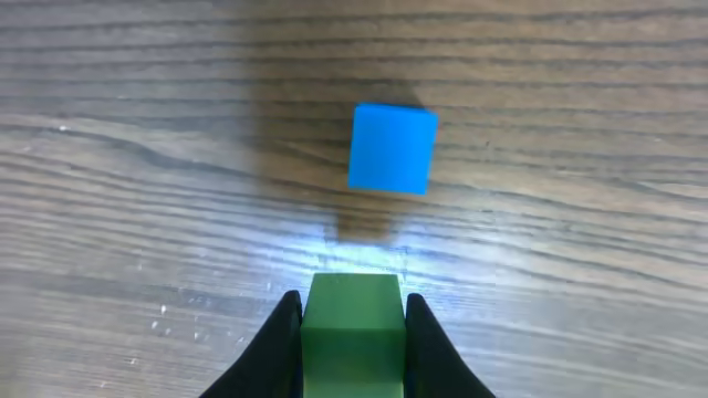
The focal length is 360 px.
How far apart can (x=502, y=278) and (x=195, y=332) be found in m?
0.145

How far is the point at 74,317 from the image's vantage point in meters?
0.174

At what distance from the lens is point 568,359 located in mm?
167

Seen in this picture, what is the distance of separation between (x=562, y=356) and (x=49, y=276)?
0.242m

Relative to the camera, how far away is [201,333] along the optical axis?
17.3cm

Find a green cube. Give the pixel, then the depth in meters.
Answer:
(354, 345), 0.083 meters

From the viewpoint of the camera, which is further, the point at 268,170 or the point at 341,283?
the point at 268,170

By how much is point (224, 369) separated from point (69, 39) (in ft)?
0.520

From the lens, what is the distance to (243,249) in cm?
15.9

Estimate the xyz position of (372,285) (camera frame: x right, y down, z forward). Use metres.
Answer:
(0.006, 0.024, 0.103)

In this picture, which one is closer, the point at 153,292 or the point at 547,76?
the point at 547,76

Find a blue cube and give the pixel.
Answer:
(394, 148)

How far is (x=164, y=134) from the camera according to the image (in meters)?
0.145

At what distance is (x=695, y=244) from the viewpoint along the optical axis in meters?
0.147

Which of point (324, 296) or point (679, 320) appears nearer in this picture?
point (324, 296)

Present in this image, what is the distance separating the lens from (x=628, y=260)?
0.150m

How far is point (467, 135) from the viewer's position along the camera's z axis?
0.140 meters

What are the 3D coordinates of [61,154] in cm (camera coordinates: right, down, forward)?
(-12.1, -2.0, 15.0)

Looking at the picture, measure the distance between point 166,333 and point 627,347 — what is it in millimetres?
215
